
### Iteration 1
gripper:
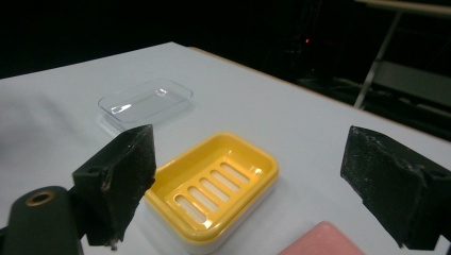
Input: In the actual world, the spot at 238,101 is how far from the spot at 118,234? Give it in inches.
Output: ~14.8 inches

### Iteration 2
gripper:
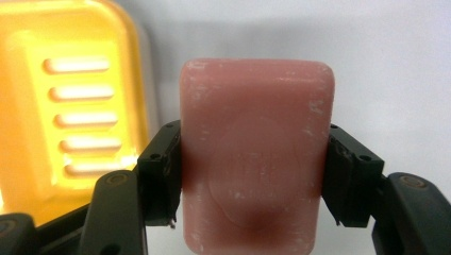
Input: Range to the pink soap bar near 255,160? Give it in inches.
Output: Estimated at 3.0 inches.
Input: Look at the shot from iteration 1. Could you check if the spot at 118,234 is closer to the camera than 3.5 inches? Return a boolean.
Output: True
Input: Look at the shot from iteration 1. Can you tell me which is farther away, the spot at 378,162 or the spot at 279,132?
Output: The spot at 279,132.
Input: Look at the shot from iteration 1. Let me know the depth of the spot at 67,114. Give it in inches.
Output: It's about 14.9 inches away.
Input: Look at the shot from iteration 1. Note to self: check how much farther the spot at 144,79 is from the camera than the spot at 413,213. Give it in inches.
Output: Depth difference is 17.0 inches.
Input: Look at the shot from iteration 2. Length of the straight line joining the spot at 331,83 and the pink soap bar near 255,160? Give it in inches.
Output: Straight line: 1.4 inches.
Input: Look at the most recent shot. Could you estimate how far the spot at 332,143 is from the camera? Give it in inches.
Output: Looks like 3.3 inches.
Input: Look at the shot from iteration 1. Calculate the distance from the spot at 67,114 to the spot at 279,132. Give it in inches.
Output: They're about 13.6 inches apart.
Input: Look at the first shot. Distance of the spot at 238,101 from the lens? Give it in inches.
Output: 16.9 inches.
